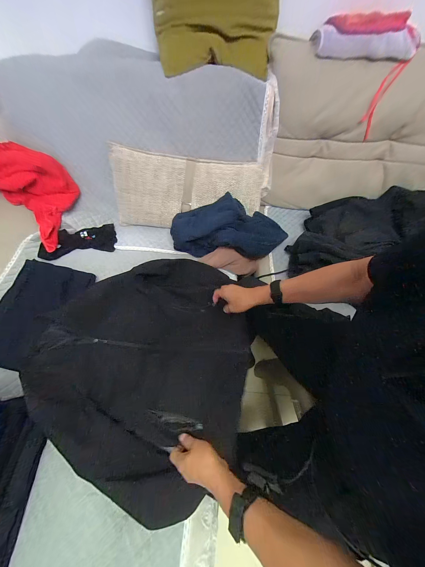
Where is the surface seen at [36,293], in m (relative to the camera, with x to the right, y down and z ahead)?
(-0.589, 0.033, 0.660)

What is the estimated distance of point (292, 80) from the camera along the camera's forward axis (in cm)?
72.1

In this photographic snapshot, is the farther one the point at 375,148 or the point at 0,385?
the point at 375,148

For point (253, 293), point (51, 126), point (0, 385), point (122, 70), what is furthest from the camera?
point (51, 126)

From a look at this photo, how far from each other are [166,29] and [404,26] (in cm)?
82.1

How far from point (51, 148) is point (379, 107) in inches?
50.72

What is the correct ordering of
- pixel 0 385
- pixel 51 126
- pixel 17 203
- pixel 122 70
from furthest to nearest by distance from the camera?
pixel 17 203 → pixel 51 126 → pixel 122 70 → pixel 0 385

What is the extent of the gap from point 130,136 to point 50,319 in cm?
75.7

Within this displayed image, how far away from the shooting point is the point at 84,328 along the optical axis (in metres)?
0.654

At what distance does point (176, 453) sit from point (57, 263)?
31.64 inches

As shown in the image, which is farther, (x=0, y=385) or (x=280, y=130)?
(x=280, y=130)

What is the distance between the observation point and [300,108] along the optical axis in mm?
766

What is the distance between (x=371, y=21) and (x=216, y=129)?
0.584m

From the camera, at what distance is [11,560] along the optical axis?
45.8cm

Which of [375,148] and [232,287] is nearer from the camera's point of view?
[232,287]

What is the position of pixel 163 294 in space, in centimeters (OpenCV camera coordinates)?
(-18.1, 4.0, 72.3)

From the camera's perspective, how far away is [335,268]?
418mm

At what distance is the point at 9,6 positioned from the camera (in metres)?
0.683

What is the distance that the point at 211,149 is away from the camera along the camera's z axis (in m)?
0.822

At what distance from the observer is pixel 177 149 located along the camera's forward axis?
2.669 feet

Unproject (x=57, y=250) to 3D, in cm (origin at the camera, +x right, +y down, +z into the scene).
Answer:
(-65.8, -13.9, 84.1)

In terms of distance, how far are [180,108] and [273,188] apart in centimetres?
49.9

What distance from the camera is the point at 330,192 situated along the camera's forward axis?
2.999 feet
